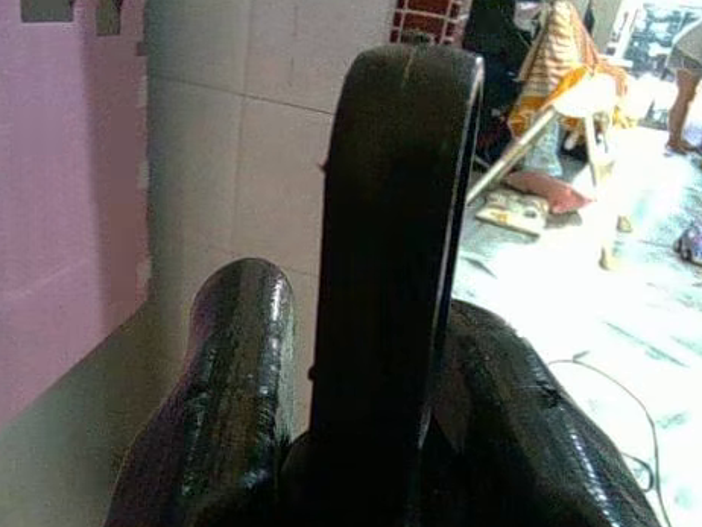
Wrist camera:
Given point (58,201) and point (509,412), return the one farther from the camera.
point (58,201)
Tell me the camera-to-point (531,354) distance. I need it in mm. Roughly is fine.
75 millimeters
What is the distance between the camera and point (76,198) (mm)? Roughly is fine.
636 millimeters
